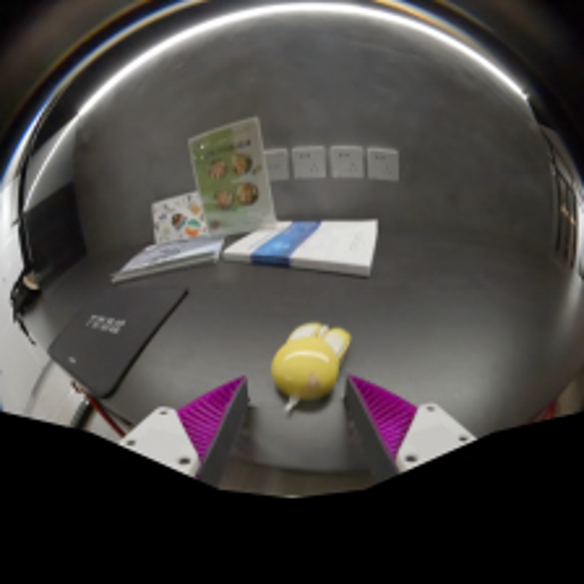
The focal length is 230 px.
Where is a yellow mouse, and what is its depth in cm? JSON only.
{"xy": [308, 363], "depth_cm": 17.8}
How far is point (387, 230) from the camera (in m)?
0.61
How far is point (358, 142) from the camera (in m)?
0.50
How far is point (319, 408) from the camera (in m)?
0.18
